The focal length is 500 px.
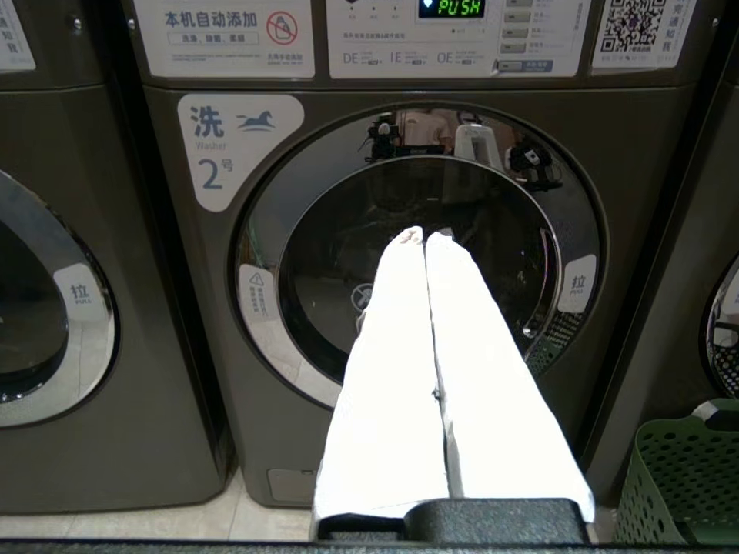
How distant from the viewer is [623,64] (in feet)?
1.866

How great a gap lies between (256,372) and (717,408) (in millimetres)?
770

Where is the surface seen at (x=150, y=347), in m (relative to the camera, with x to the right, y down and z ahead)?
(-0.350, 0.112, 0.812)

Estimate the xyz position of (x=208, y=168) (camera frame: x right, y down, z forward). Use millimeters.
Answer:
(-199, -134, 629)

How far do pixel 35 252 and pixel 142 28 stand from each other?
0.358 m

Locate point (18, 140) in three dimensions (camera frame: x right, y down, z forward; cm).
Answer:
(-42.4, -16.5, 61.5)

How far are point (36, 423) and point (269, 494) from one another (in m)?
0.445

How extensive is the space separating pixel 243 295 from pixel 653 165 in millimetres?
581

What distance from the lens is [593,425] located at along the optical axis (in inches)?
38.75

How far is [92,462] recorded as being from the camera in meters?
0.954

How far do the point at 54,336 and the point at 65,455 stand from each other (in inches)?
11.46

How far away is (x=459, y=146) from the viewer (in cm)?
62.3

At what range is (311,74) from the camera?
561mm

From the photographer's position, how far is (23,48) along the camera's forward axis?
1.832ft

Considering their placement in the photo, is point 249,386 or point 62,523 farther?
point 62,523

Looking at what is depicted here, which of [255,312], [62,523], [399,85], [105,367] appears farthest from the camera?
[62,523]

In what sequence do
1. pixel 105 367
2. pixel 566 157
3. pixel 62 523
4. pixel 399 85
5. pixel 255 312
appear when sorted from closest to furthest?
pixel 399 85
pixel 566 157
pixel 255 312
pixel 105 367
pixel 62 523

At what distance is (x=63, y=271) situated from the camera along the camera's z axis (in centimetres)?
71.9

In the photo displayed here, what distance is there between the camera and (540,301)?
76.2 cm

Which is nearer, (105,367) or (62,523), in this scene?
(105,367)

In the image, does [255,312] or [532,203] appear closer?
[532,203]

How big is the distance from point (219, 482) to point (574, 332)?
773 mm

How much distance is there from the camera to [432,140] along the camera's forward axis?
616 millimetres
